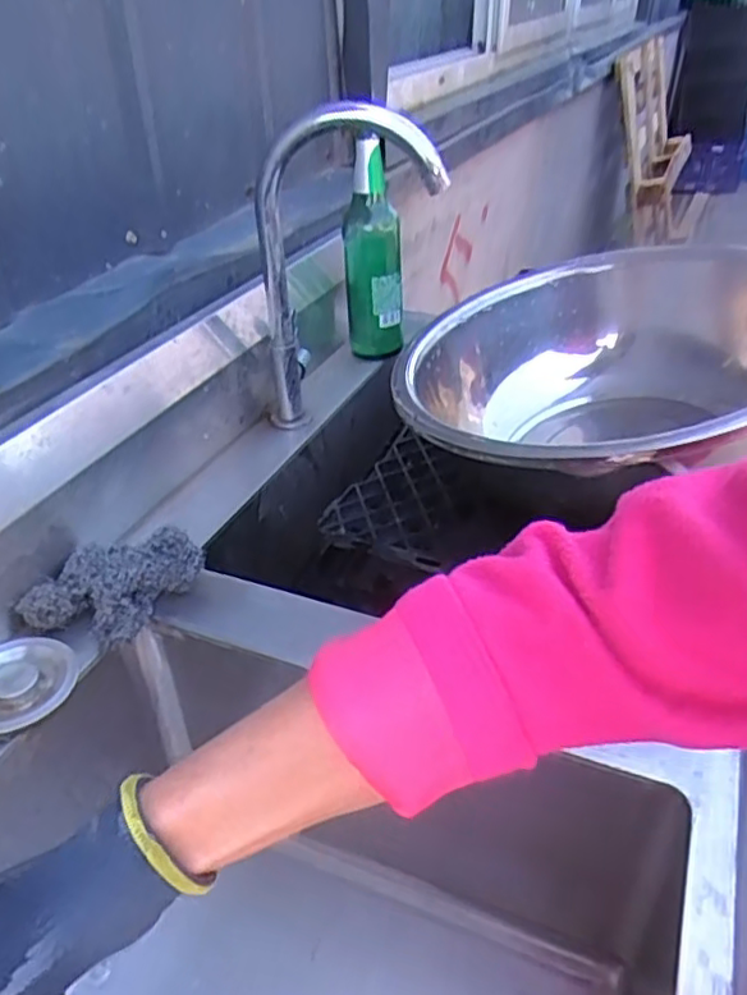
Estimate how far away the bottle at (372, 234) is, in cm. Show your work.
Edges: (366, 137), (376, 360)
True size ≈ 27.4 cm
Apparent size = √((376 − 366)² + (360 − 137)²) = 223 px
Focal length ≈ 740 px
Distance from the camera = focal length × true size / apparent size = 740 × 27.4 / 223 = 90.9 cm
